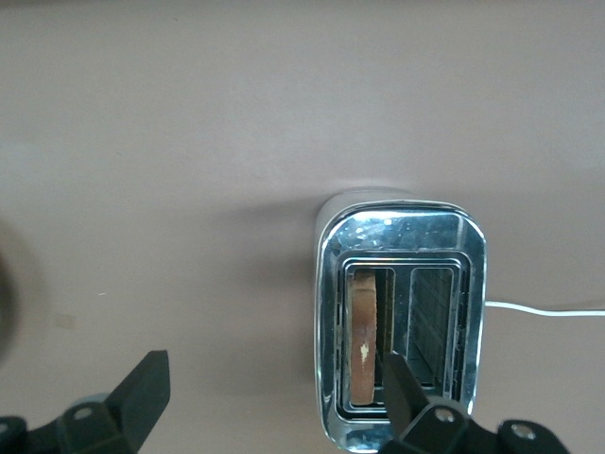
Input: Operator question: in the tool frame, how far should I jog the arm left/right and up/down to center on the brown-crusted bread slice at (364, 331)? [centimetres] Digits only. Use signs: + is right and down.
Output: (+5.9, +3.6)
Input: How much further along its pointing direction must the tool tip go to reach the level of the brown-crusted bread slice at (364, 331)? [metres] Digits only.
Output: 0.121
